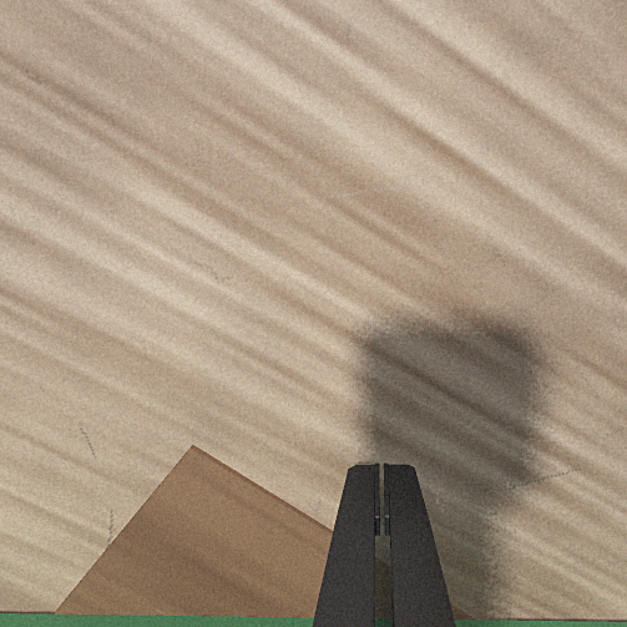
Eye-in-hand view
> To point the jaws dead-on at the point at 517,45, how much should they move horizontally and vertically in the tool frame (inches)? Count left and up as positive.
-0.9, 3.0
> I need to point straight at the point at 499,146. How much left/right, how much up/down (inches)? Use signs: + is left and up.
-0.8, 2.4
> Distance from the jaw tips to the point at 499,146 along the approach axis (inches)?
0.3
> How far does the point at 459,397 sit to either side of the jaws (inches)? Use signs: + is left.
-0.6
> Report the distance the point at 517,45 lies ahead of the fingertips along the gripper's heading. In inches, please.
0.3
